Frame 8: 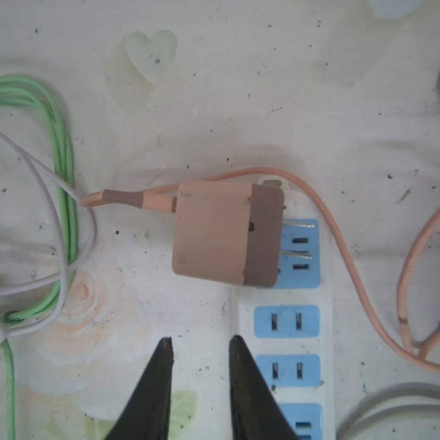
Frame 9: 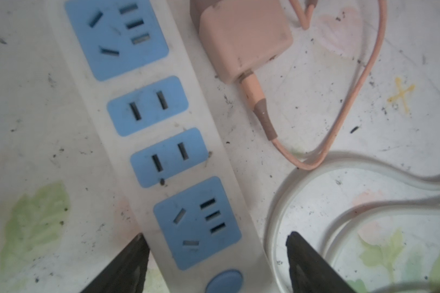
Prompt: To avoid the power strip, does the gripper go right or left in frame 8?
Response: left

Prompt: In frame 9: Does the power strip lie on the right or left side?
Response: left

